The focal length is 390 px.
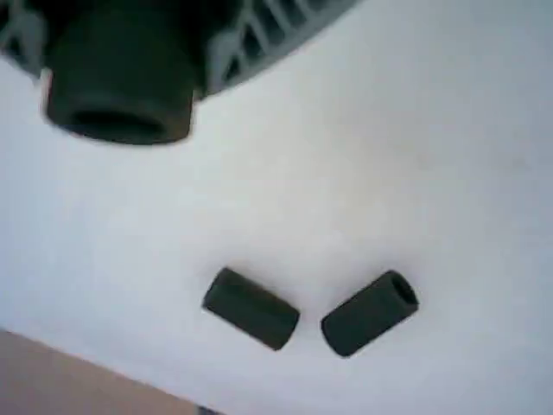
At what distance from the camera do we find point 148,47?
6.7cm

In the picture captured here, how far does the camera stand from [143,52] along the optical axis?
0.07 m

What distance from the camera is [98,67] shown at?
6.6cm

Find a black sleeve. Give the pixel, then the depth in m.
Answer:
(121, 82), 0.067 m
